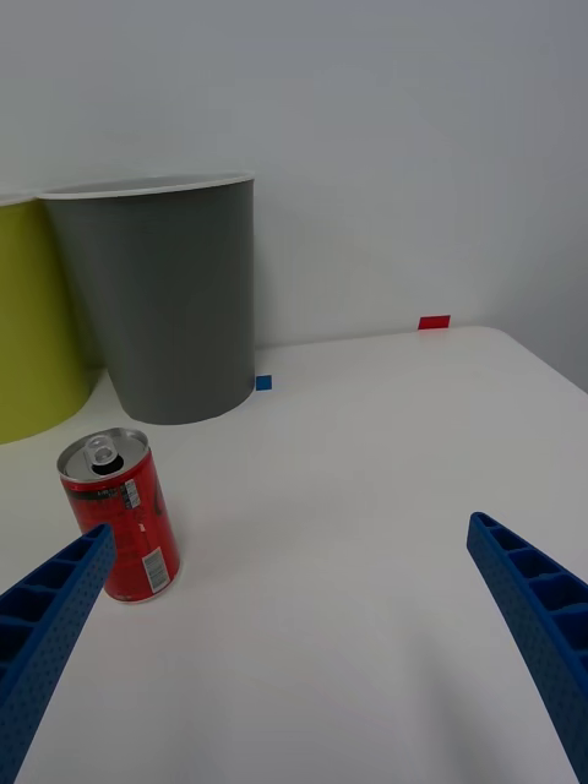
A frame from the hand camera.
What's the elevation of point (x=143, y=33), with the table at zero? approximately 36.4 cm
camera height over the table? approximately 25.6 cm
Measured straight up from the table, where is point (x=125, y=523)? approximately 6.9 cm
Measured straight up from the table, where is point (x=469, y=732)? approximately 0.0 cm
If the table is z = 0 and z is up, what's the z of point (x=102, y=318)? approximately 12.0 cm
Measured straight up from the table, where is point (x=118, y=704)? approximately 0.0 cm
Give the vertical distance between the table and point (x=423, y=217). approximately 15.5 cm
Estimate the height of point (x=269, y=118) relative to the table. approximately 27.8 cm
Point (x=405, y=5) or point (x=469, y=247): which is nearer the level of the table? point (x=469, y=247)
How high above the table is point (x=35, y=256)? approximately 17.7 cm
